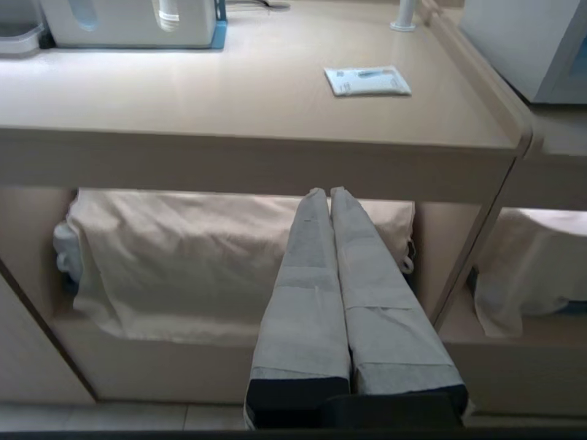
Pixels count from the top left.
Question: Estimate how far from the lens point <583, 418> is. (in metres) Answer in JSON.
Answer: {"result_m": 1.130}

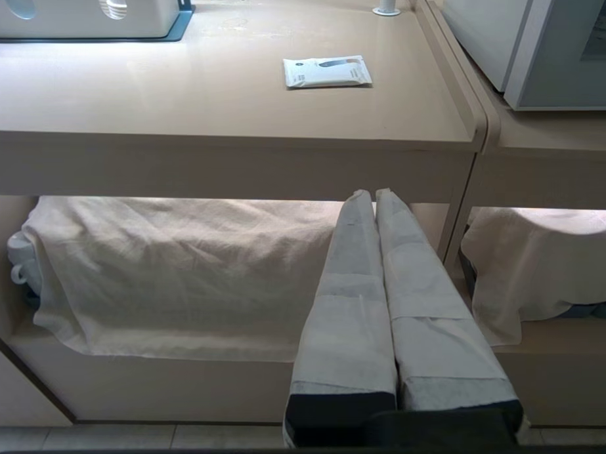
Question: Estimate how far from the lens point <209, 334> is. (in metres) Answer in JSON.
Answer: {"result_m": 0.898}

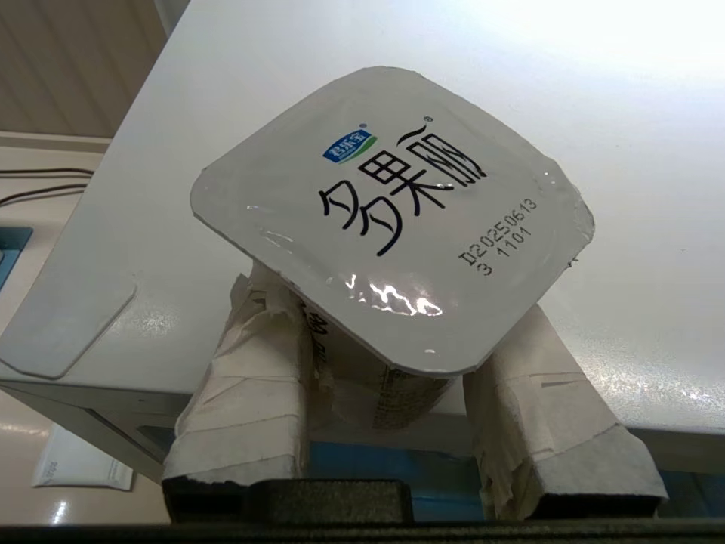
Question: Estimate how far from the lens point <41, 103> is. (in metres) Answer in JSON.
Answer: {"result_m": 0.840}

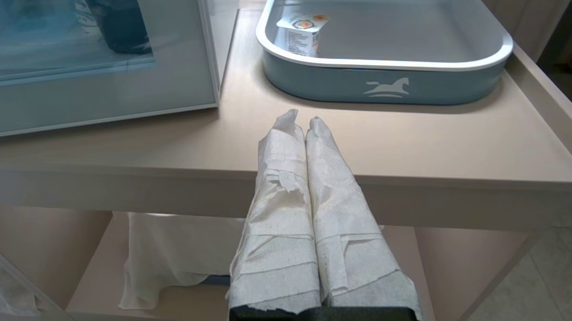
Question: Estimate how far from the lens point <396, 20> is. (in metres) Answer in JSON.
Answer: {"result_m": 0.657}

